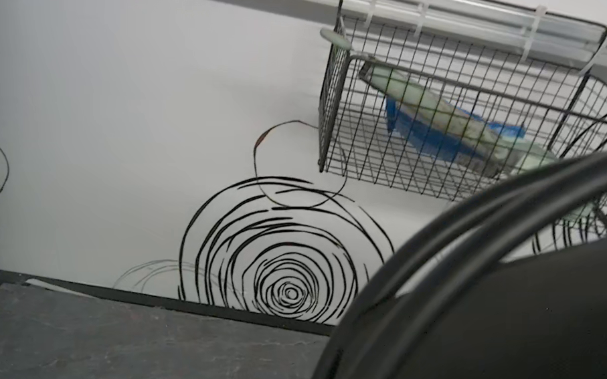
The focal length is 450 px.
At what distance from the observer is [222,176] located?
22.88 inches

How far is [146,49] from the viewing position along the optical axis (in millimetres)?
511

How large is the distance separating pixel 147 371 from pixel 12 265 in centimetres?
28.2

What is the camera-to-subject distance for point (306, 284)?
2.128 feet

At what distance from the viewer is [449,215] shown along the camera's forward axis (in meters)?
0.09

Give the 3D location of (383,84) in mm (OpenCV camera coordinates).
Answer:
(56, -68, 316)

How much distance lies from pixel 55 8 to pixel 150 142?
16.5cm

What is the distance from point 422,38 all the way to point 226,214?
32.2 cm

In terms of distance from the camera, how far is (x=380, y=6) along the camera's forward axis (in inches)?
16.93

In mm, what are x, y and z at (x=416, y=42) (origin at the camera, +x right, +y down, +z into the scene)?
(114, -137, 453)

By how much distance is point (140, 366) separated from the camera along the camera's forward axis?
1.741ft

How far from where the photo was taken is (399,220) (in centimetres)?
60.0

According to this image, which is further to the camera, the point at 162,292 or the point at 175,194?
the point at 162,292

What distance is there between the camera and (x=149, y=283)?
65.3cm

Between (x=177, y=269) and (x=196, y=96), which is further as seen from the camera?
(x=177, y=269)

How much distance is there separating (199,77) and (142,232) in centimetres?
22.8

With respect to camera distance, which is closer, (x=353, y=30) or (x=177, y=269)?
(x=353, y=30)
